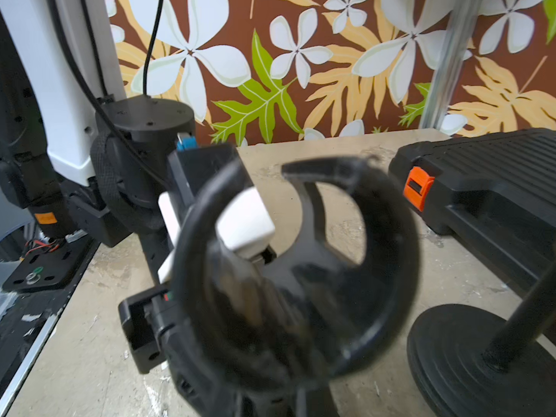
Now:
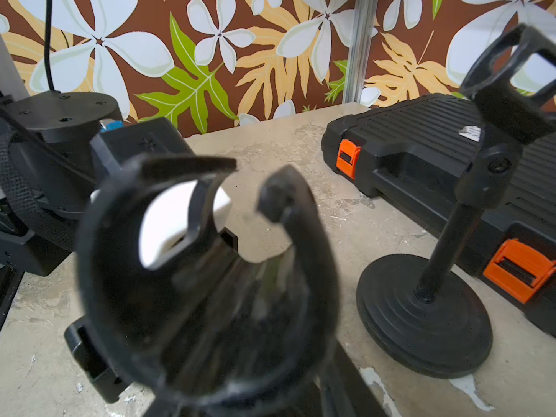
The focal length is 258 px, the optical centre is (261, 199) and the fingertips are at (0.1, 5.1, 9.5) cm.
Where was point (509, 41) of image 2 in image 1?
out of view
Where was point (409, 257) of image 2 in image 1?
[480, 313]
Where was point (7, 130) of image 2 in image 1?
[106, 128]
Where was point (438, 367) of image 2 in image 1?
out of view
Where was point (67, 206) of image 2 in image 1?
[138, 194]
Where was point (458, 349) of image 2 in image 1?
out of view
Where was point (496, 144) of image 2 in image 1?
out of view
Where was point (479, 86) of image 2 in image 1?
out of view
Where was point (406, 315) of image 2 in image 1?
[468, 379]
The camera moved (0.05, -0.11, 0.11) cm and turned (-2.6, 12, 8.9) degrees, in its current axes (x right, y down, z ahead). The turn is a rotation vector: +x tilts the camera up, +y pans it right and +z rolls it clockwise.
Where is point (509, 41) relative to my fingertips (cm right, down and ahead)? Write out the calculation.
Same point in image 1: out of view, so can't triangulate
Estimated depth: about 13.2 cm
Right of the camera: about 12.7 cm
Down from the camera: about -7.6 cm
From the fingertips = (right, down, depth) - fingertips = (12.7, -7.6, 13.2) - (0.1, 5.1, 9.5) = (12.6, -12.7, 3.7) cm
Between the fingers? no
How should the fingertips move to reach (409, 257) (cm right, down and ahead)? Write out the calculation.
Same point in image 1: (480, 313)
Lens distortion: small
With the camera's turn undone = (480, 313) rotated by (2.6, -12, -8.9) degrees = (409, 259)
Parallax in y = 259 - 257 = 2 px, too small to triangulate
Estimated depth: about 27.7 cm
Right of the camera: about 15.9 cm
Down from the camera: about 5.8 cm
From the fingertips = (right, down, depth) - fingertips = (15.9, 5.8, 27.7) - (0.1, 5.1, 9.5) = (15.8, 0.7, 18.2) cm
Between the fingers? no
